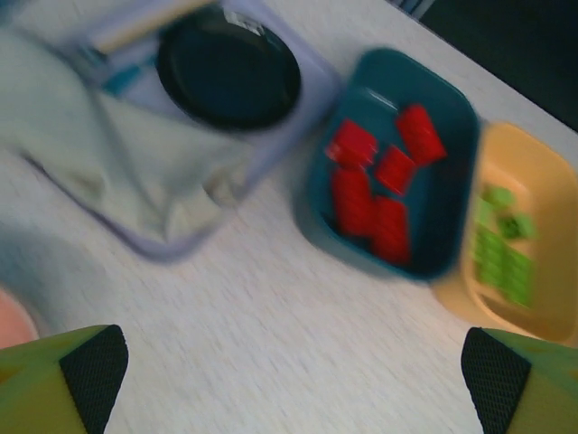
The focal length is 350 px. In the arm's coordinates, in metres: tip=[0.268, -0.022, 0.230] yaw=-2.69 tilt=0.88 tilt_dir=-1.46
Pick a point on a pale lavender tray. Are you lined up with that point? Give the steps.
Pale lavender tray: pixel (275, 139)
Going straight down, the gripper lands at: (195, 342)
Gap right in the image ≈ 0.062 m
Gap up in the image ≈ 0.198 m
Image right, in the arm's axes = (cos(yaw), sin(yaw)) = (cos(-2.69), sin(-2.69)) = (-0.900, -0.436)
Image up, in the arm's axes = (-sin(yaw), cos(yaw)) = (0.436, -0.900)
Move = gap right × image right + gap up × image up = 0.062 × (-0.900, -0.436) + 0.198 × (0.436, -0.900) = (0.031, -0.205) m
New position = tip + move = (0.268, -0.022) + (0.031, -0.205) = (0.299, -0.227) m
Length of the move = √(0.031² + (-0.205)²) = 0.207 m
Lined up (within 0.02 m)? 0.207 ≥ 0.02, so no
